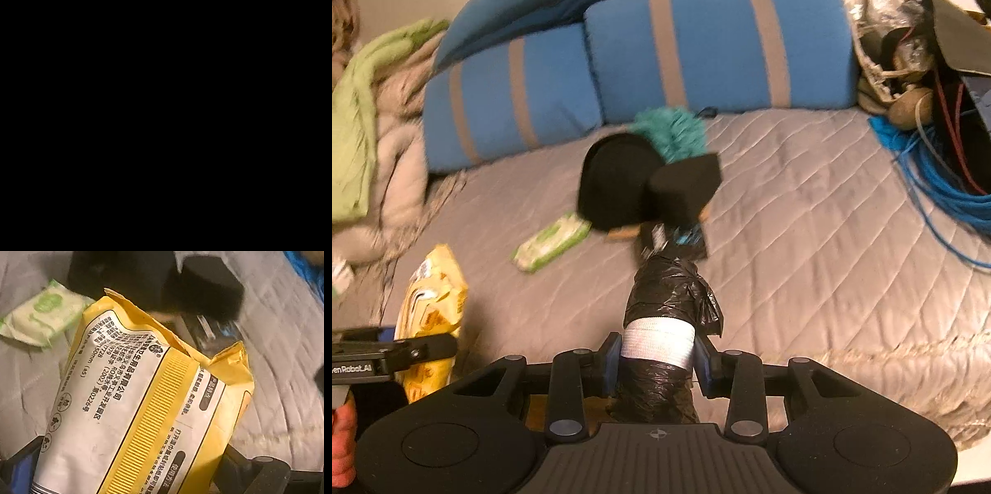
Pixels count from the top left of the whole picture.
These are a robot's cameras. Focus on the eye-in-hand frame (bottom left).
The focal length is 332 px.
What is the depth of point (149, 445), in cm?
11.4
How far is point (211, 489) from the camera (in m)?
0.12
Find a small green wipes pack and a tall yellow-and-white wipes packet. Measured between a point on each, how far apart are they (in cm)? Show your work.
Small green wipes pack: at (37, 314), depth ≈ 32.6 cm
Tall yellow-and-white wipes packet: at (146, 407), depth ≈ 11.7 cm
Offset in the image plane ≈ 11.9 cm
Depth offset = 32.6 − 11.7 = 20.9 cm
Total distance = √(offset in the image plane² + depth offset²) = √(11.9² + 20.9²) = 24.1 cm
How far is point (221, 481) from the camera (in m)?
0.12
